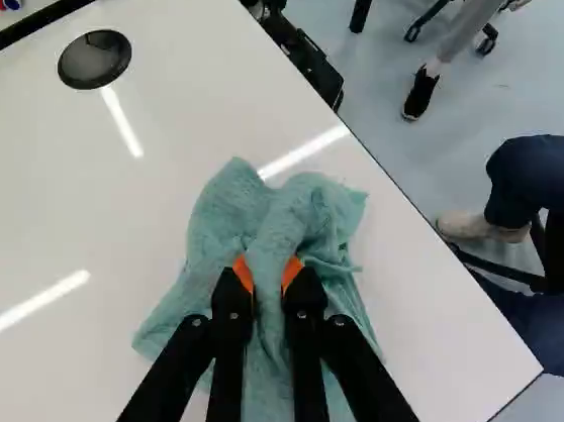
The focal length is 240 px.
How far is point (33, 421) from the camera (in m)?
0.18
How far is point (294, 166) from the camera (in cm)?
24.1
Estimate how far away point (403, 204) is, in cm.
22.7
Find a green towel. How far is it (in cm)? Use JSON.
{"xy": [226, 210], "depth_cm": 18.0}
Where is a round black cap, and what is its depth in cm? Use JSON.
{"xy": [95, 59], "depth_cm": 28.1}
